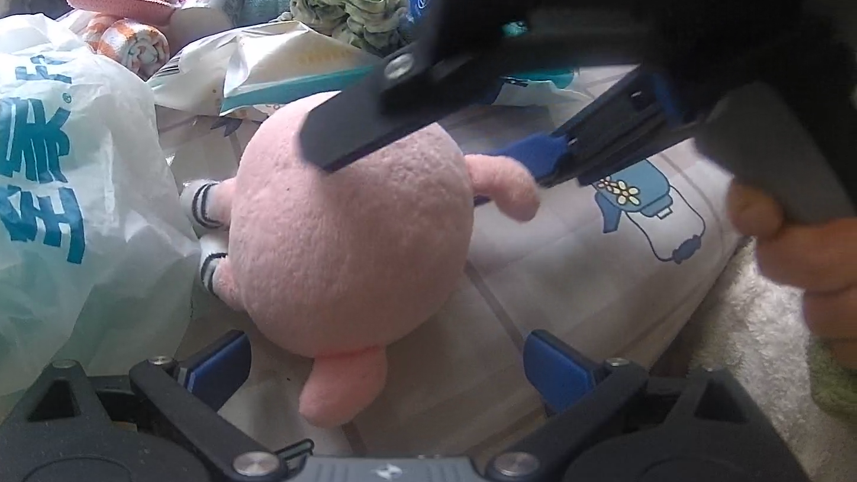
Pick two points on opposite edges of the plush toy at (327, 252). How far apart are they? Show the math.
Actual size ≈ 8.4 cm
Edge pixels: (250, 317), (457, 146)
Size in pixels = √((457 - 250)² + (317 - 146)²) = 268 px
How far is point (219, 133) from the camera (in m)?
0.24
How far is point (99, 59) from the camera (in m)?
0.15
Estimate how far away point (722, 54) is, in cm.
7.7
